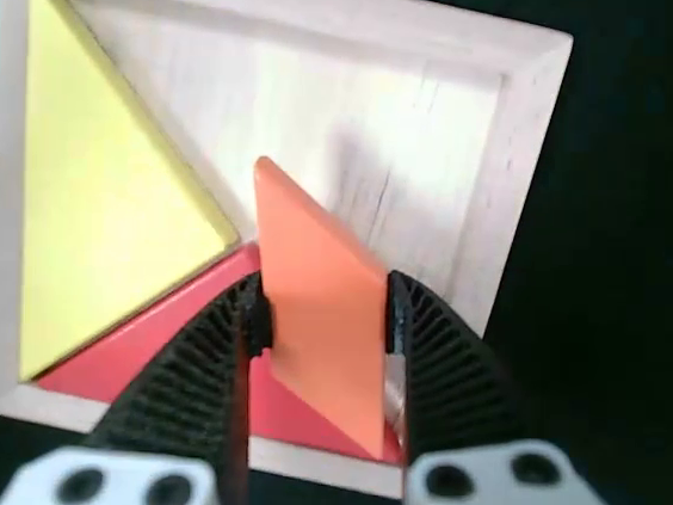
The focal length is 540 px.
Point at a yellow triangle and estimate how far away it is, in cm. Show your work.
Location: (122, 222)
Edge pixels: (25, 178), (198, 183)
Apparent size = sqrt((198 - 25)^2 + (183 - 178)^2) = 173 px
Physical size: about 4.1 cm
Distance = focal length * physical size / apparent size = 540 * 4.1 / 173 = 12.8 cm
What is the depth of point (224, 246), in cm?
13.2
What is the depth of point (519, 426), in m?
0.085
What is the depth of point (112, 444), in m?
0.081
